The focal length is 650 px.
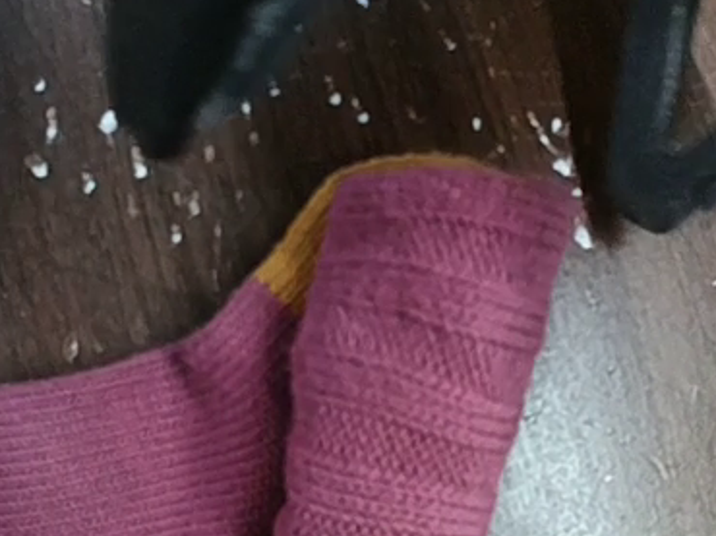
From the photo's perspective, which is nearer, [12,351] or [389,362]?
[389,362]

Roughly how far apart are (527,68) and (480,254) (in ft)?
0.230

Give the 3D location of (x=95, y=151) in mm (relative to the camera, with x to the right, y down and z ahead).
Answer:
(-46, -21, 108)

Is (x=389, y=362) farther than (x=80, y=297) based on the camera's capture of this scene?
No

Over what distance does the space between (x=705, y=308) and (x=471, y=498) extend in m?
0.082

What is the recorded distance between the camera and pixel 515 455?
11.2 cm

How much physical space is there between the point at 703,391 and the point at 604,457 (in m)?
0.028

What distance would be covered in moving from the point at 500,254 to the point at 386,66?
0.201 ft

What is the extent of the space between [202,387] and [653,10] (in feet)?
0.356

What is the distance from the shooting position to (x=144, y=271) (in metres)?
0.106

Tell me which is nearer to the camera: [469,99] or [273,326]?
[273,326]

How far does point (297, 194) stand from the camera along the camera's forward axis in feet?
0.372

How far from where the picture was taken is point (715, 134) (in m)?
0.105

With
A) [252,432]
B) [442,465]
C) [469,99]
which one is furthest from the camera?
[469,99]

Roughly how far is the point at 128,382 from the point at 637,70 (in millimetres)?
108

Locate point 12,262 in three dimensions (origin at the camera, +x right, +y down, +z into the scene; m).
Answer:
(-0.059, -0.001, 0.102)

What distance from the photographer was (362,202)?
7.9 centimetres

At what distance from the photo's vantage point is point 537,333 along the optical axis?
0.078 metres

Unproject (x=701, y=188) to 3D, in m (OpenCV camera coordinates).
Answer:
(0.063, -0.015, 0.107)

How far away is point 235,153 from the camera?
0.370ft

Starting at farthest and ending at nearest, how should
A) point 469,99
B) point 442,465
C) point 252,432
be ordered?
point 469,99
point 252,432
point 442,465

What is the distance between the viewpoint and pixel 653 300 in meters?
0.123

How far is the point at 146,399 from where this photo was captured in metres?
0.095
